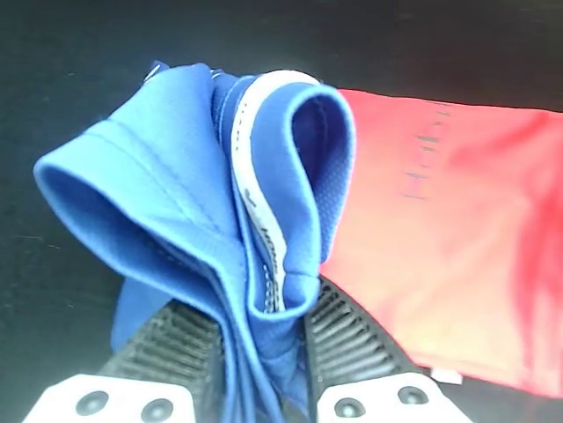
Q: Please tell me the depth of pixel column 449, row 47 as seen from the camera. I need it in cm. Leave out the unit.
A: 29.4
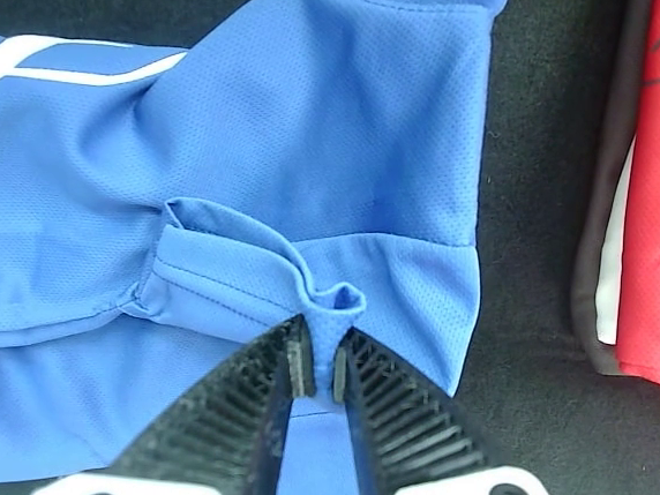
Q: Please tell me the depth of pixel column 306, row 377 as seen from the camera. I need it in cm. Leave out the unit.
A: 12.6
